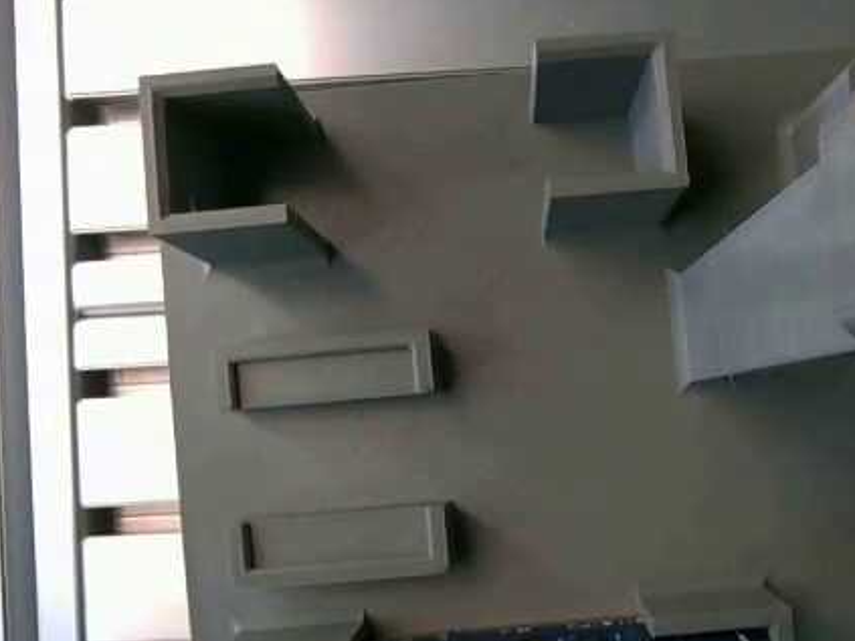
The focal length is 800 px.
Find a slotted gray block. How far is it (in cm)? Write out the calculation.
Location: (381, 542)
Endpoints: (235, 555), (447, 538)
Apparent size = √((447 - 235)² + (555 - 538)²) = 213 px
Real size ≈ 5.6 cm
Depth = focal length · real size / apparent size = 800 · 5.6 / 213 = 21.0 cm
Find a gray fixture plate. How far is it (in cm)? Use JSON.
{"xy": [597, 482], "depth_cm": 22.1}
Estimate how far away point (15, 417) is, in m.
0.231
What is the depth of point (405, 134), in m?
0.224
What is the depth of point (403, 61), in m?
0.231
